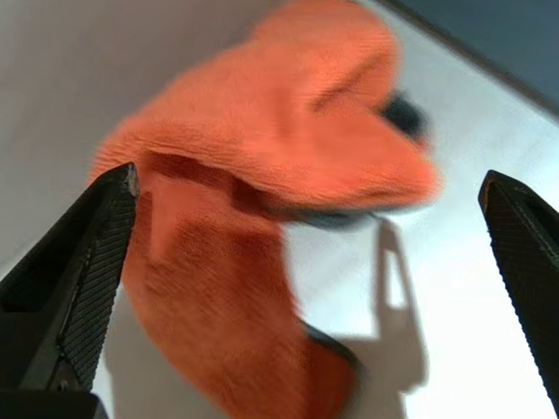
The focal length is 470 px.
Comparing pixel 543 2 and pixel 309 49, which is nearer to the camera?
pixel 309 49

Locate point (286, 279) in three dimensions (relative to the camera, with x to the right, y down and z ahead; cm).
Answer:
(0.3, 2.9, 19.5)

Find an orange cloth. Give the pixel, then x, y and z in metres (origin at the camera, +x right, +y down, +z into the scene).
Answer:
[253,172], at (-0.008, -0.011, 0.136)

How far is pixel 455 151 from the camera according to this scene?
0.230 m

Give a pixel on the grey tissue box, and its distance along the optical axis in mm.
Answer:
(526, 21), 204 mm

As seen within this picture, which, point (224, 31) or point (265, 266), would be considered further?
point (224, 31)

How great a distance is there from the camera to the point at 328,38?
0.164 metres

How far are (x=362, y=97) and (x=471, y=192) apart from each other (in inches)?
3.14

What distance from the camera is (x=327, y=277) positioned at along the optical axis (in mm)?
216

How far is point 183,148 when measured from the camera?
13.7 cm

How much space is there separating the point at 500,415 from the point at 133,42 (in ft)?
0.714

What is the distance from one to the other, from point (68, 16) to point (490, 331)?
0.692 ft

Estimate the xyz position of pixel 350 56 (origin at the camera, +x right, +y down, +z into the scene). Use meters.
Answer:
(0.025, -0.055, 0.167)

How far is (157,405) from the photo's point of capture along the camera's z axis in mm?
206

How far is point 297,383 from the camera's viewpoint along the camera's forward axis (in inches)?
7.21

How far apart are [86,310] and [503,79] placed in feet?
0.768

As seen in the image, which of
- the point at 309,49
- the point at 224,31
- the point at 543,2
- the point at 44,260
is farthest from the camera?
the point at 224,31

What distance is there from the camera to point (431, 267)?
0.213 metres

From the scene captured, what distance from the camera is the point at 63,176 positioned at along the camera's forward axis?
224 millimetres
